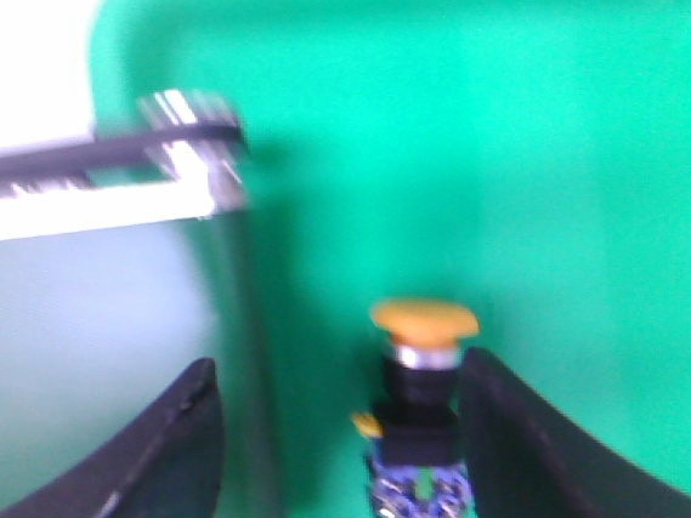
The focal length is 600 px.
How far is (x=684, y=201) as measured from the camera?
259 millimetres

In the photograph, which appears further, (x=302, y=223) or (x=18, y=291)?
(x=302, y=223)

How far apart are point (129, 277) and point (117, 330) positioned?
0.051 ft

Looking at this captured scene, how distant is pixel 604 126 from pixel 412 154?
0.083 metres

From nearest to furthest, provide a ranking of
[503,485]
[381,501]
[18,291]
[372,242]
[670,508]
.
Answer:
[670,508]
[503,485]
[18,291]
[381,501]
[372,242]

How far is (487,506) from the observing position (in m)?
0.100

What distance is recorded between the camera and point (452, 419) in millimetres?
222

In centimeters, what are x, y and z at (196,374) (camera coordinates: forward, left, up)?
(10.3, 2.6, -2.0)

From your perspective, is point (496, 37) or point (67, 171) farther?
point (496, 37)

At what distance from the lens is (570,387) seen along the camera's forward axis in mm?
255

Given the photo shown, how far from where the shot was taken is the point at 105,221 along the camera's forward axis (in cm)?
16.9

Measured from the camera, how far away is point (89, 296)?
0.554 ft

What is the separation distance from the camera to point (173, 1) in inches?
8.07

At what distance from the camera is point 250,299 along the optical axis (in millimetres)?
177

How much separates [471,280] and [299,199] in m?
0.079

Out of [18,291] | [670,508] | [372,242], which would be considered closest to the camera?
[670,508]

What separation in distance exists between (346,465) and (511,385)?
0.162 meters

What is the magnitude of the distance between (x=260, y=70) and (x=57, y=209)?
0.332 ft

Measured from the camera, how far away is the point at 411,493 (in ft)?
0.725

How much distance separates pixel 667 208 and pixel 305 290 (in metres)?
0.158

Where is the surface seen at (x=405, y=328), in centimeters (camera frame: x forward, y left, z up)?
(21.6, -2.1, -2.5)

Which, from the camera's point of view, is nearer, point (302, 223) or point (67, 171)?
point (67, 171)

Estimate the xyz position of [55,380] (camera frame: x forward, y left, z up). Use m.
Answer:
(0.169, 0.081, -0.034)
